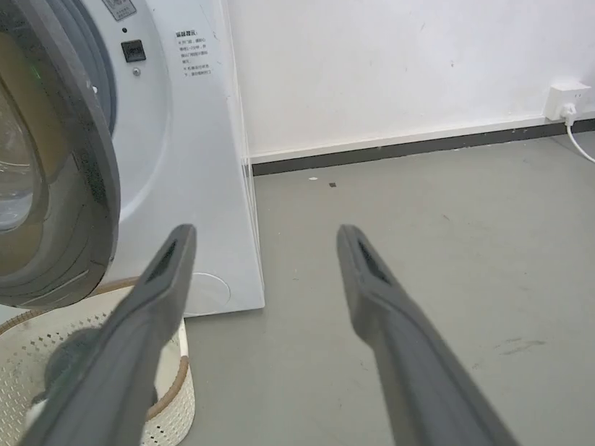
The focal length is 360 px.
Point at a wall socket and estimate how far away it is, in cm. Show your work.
Position in the image: (567, 92)
Edge pixels: (548, 95), (582, 106)
Size in pixels = √((582 − 548)² + (106 − 95)²) = 36 px
Physical size ≈ 9.5 cm
Distance from the camera = focal length × physical size / size in pixels = 360 × 9.5 / 36 = 95.0 cm
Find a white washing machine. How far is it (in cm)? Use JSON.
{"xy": [121, 108], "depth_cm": 43.2}
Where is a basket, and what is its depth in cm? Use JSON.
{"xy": [5, 365], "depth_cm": 52.3}
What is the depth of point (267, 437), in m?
0.505
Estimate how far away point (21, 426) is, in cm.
51.1
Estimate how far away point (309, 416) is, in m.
0.522
